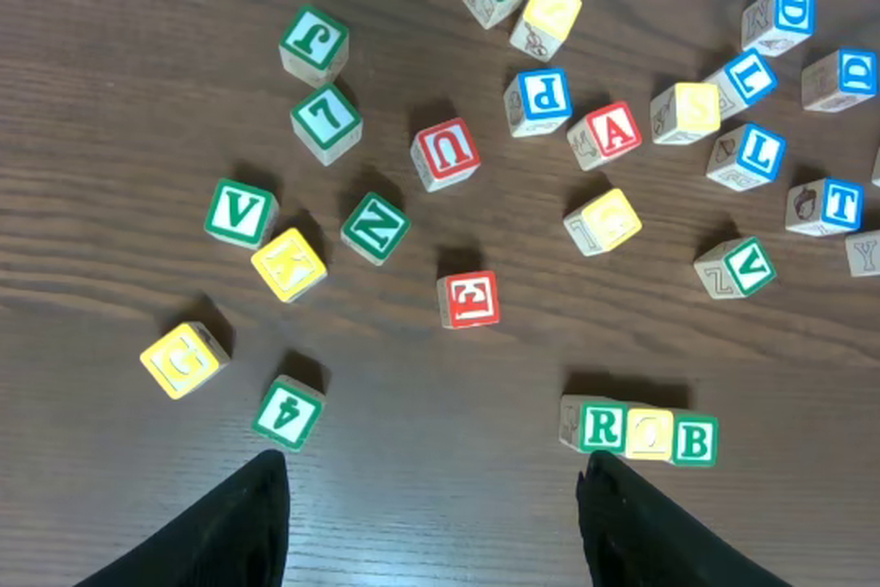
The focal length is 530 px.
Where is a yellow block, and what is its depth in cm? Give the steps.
Pixel: (287, 263)
Opposite edges: (271, 241), (307, 290)
Apparent span = sqrt((307 - 271)^2 + (290 - 241)^2) = 61 px
Real span: about 3.3 cm
Depth = focal length * real span / apparent span = 530 * 3.3 / 61 = 28.7 cm
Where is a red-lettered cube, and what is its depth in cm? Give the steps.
Pixel: (468, 295)
Opposite edges: (441, 304), (497, 296)
Apparent span = sqrt((497 - 441)^2 + (304 - 296)^2) = 57 px
Real span: about 3.3 cm
Depth = focal length * real span / apparent span = 530 * 3.3 / 57 = 30.7 cm
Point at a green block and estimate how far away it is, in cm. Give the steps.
Pixel: (378, 225)
Opposite edges: (357, 252), (393, 205)
Apparent span = sqrt((393 - 357)^2 + (252 - 205)^2) = 59 px
Real span: about 3.3 cm
Depth = focal length * real span / apparent span = 530 * 3.3 / 59 = 29.6 cm
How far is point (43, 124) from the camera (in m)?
0.302
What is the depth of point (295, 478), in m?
0.314
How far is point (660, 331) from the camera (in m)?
0.356
